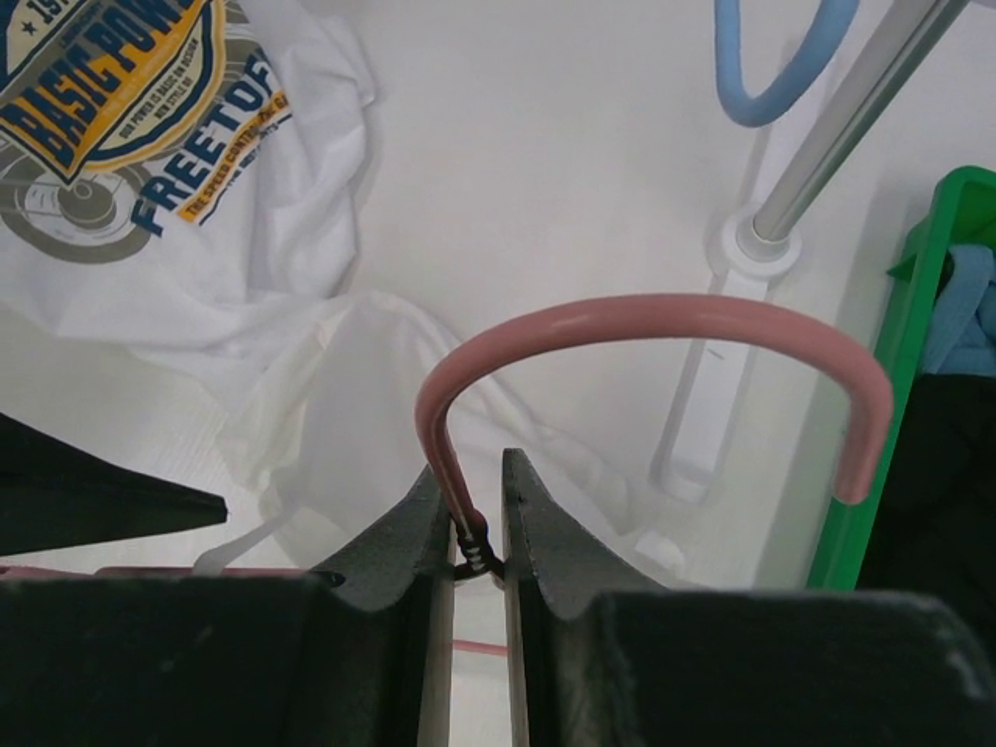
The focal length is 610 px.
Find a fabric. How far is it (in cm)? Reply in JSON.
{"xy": [959, 346], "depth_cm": 40.1}
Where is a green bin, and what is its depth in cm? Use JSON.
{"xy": [962, 210], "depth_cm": 40.8}
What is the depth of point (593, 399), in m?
0.418
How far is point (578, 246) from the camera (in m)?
0.445
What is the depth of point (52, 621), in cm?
3.2
